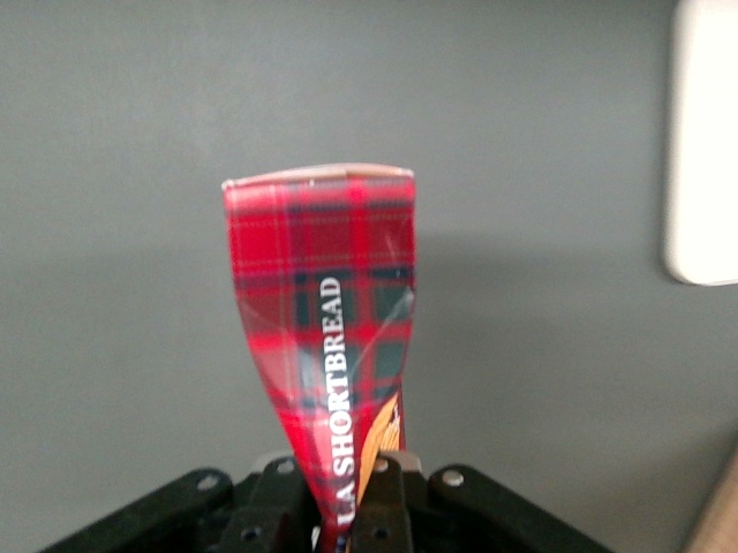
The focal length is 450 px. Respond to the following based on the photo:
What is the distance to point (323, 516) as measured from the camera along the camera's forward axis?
106 mm

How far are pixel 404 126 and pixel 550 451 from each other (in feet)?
1.156

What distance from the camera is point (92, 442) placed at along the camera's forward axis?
0.423 m

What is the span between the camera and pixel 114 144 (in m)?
0.363

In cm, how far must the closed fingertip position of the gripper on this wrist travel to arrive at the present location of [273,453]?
31.0

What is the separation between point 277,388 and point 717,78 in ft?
1.495

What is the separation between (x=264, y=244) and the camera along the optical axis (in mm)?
99

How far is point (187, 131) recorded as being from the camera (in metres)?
0.364

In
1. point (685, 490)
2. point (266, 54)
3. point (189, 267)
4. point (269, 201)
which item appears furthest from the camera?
point (685, 490)

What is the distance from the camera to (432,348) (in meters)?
0.422

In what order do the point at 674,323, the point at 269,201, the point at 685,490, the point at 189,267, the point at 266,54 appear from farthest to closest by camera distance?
the point at 685,490 > the point at 674,323 > the point at 189,267 > the point at 266,54 > the point at 269,201

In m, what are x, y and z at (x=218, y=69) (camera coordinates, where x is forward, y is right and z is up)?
(0.355, -0.123, 0.170)

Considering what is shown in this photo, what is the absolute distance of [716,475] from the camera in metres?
0.478

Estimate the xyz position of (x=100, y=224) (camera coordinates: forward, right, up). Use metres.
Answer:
(0.377, -0.230, 0.050)

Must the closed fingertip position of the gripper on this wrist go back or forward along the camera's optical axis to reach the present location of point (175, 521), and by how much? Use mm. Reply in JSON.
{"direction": "back", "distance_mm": 67}

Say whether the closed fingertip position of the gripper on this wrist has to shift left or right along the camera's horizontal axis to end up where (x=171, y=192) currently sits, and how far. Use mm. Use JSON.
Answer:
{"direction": "left", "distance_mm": 157}

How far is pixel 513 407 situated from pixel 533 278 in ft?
0.432

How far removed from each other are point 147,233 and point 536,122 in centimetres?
34.6

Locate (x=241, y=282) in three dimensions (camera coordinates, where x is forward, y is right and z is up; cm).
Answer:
(10.1, -2.9, 0.0)

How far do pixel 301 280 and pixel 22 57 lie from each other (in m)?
0.393

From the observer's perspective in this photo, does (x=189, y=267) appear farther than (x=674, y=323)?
No

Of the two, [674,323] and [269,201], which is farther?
[674,323]

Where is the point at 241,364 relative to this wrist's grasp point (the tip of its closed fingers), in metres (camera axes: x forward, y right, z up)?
(0.251, -0.109, -0.024)

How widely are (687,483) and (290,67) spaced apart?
575mm

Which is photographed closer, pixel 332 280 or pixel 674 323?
pixel 332 280

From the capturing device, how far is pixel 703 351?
44.2 centimetres

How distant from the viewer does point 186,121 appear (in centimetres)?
36.2
